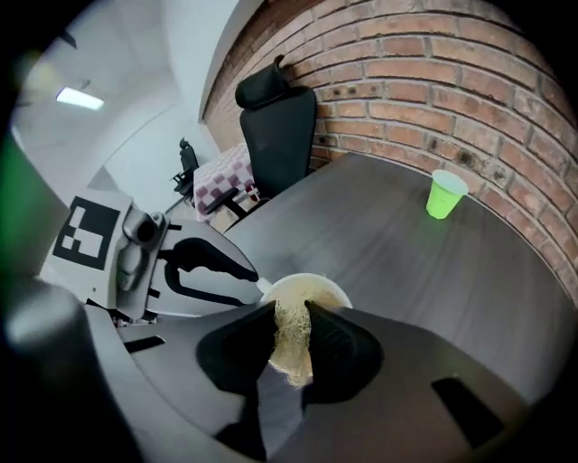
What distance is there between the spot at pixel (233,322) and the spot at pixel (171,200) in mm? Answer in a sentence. The distance separating the spot at pixel (233,322) and the spot at pixel (171,200) is roughly 4172 millimetres.
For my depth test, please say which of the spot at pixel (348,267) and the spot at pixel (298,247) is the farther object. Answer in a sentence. Depth comparison of the spot at pixel (348,267) and the spot at pixel (298,247): the farther is the spot at pixel (298,247).
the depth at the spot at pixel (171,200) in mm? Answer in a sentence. The z-distance from the camera to the spot at pixel (171,200) is 2769 millimetres.
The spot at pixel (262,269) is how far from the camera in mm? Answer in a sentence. The camera sees the spot at pixel (262,269) at a depth of 261 millimetres.
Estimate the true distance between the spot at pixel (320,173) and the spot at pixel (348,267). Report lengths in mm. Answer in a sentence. The spot at pixel (348,267) lies at a distance from the spot at pixel (320,173) of about 335 millimetres.
